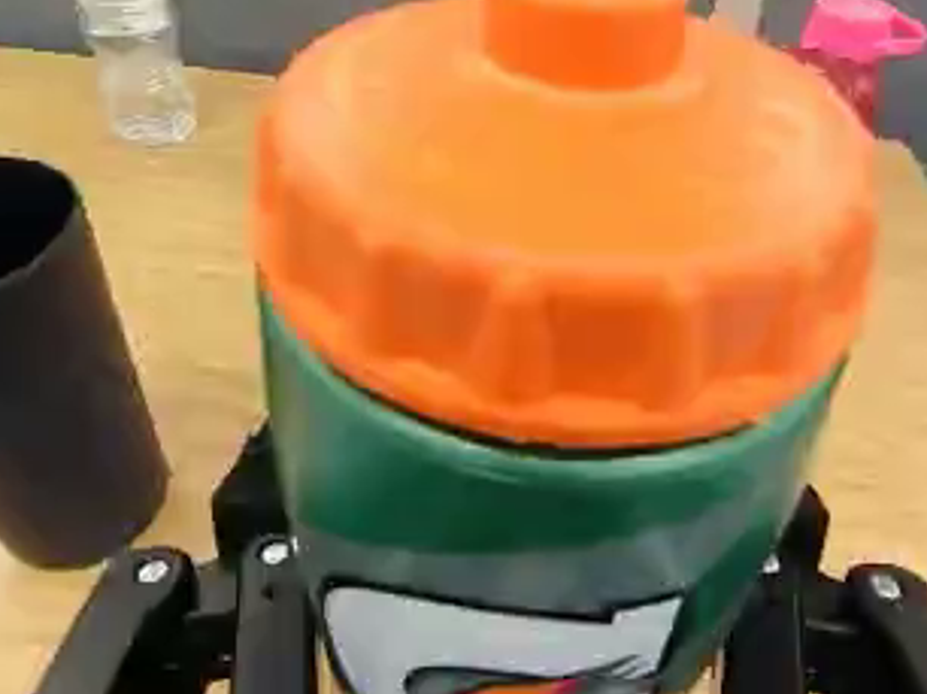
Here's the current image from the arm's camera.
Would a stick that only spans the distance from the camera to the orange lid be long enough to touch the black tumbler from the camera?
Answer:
no
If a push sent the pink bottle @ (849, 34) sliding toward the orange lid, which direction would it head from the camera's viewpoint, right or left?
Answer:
left
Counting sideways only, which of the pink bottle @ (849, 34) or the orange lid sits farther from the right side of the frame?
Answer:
the orange lid
